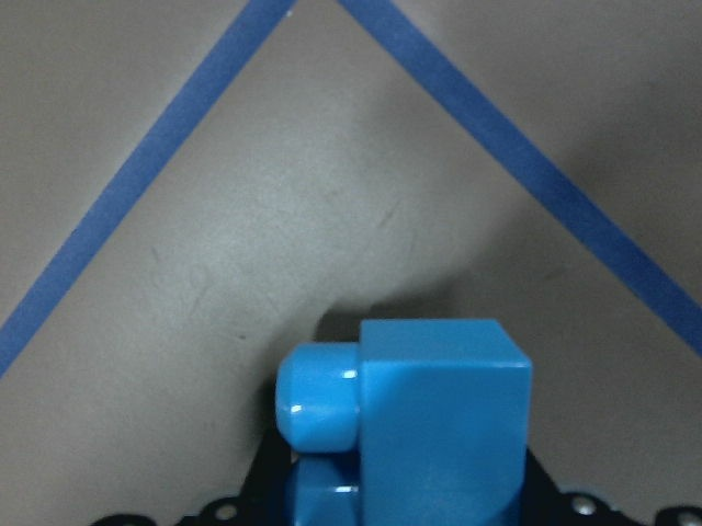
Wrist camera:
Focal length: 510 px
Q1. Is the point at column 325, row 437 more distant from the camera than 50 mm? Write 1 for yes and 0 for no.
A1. 1

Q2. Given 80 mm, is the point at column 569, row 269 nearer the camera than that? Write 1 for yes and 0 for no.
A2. 0

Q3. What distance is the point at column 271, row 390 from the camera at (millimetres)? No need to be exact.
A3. approx. 163 mm

